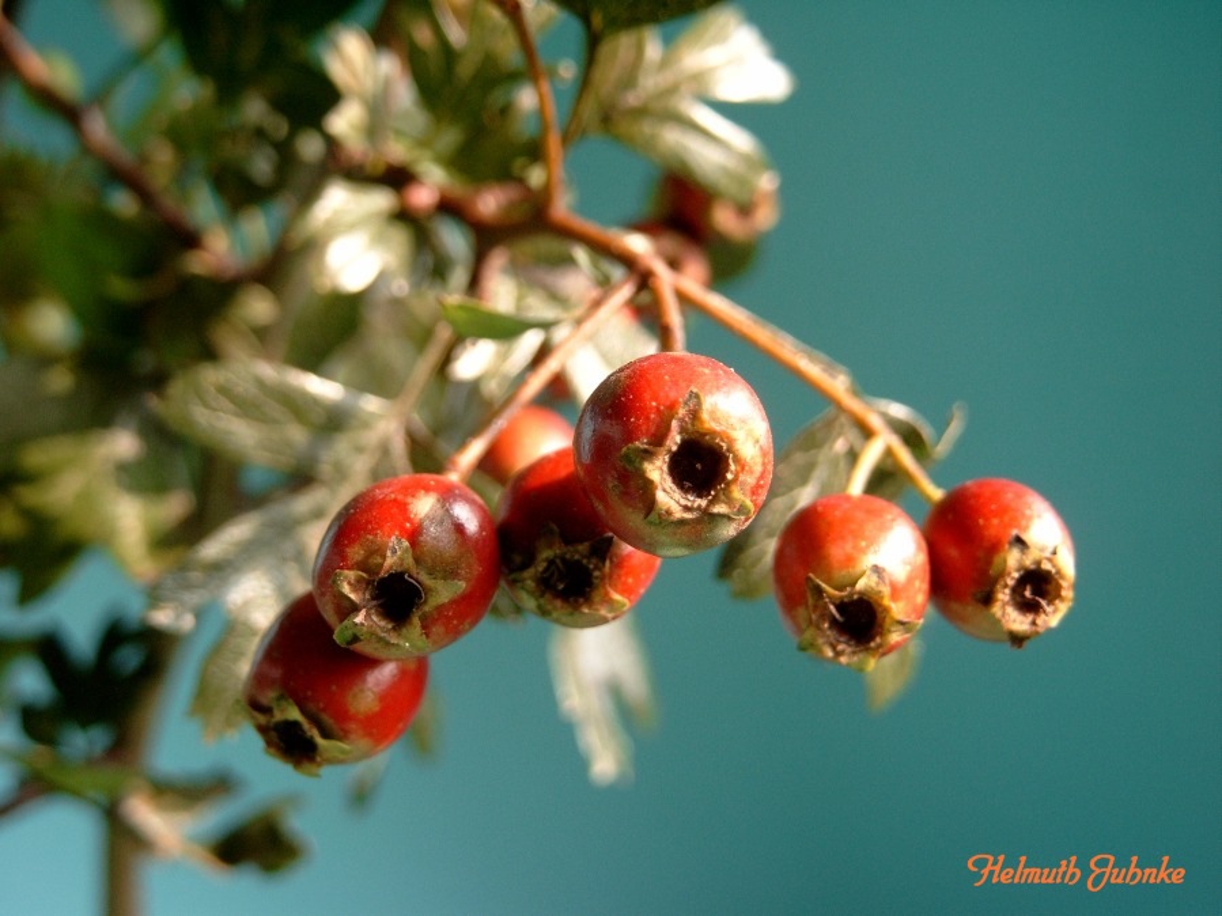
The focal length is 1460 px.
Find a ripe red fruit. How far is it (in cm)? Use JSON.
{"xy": [674, 453], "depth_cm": 7.0}
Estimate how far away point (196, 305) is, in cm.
12.1
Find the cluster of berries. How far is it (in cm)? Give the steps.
Pixel: (619, 542)
Edges: (286, 610), (1040, 502)
Apparent span = √((1040 − 286)² + (610 − 502)²) = 762 px
True span ≈ 3.9 cm
Depth = focal length × true span ÷ apparent span = 1460 × 3.9 ÷ 762 = 7.5 cm
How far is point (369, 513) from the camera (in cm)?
7.2
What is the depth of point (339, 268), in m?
0.101
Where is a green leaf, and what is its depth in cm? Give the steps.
Pixel: (824, 476)
Edges: (718, 568), (957, 413)
Apparent span = √((957 − 718)² + (568 − 413)²) = 285 px
True span ≈ 1.7 cm
Depth = focal length × true span ÷ apparent span = 1460 × 1.7 ÷ 285 = 8.7 cm
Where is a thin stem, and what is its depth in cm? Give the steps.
Pixel: (753, 337)
Edges: (560, 212), (941, 489)
Apparent span = √((941 − 560)² + (489 − 212)²) = 471 px
True span ≈ 2.8 cm
Depth = focal length × true span ÷ apparent span = 1460 × 2.8 ÷ 471 = 8.7 cm
